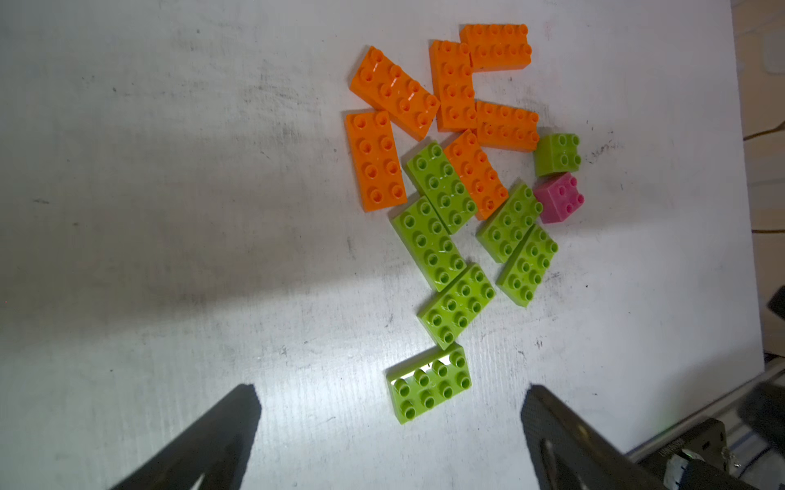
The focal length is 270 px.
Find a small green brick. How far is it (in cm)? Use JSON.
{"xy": [557, 154], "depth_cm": 23.6}
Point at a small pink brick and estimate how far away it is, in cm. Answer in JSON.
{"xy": [557, 197], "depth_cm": 23.5}
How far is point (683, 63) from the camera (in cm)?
33.3
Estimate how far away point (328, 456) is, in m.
0.187
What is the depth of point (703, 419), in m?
0.330
